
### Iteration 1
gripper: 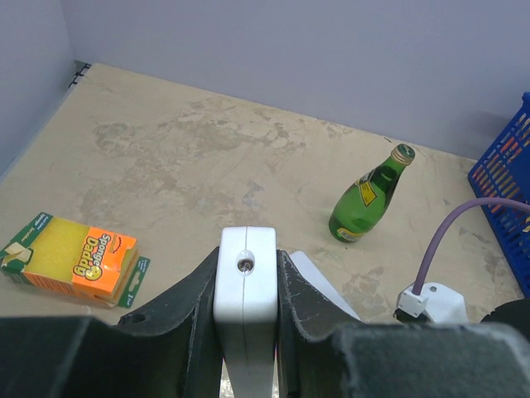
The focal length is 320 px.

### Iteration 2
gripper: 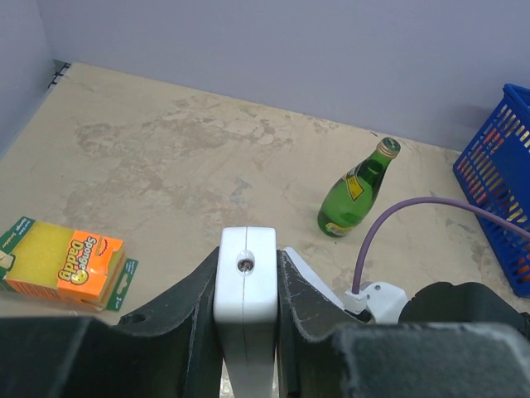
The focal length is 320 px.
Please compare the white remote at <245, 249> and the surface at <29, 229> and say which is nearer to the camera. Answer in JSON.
{"answer": "white remote at <245, 249>"}
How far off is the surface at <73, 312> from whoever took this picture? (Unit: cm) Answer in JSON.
{"answer_cm": 36.4}
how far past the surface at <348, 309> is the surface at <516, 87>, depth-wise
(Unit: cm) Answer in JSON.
{"answer_cm": 30.0}
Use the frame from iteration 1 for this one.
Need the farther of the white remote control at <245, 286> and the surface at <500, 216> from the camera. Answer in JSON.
{"answer": "surface at <500, 216>"}
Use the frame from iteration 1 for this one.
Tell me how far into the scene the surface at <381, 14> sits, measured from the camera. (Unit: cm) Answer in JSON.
{"answer_cm": 56.2}
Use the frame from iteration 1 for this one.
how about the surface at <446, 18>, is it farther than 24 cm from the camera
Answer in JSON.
{"answer": true}
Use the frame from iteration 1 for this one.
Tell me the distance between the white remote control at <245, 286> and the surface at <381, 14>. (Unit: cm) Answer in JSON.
{"answer_cm": 61.8}
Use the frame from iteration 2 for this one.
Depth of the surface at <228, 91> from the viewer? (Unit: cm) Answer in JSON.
{"answer_cm": 69.4}
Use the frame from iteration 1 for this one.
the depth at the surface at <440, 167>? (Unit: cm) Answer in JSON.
{"answer_cm": 75.0}
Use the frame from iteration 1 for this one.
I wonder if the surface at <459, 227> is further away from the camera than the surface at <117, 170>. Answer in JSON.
{"answer": true}
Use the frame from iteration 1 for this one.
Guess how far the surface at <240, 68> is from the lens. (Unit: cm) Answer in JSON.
{"answer_cm": 65.4}
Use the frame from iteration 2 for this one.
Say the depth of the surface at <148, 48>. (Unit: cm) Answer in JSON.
{"answer_cm": 61.8}
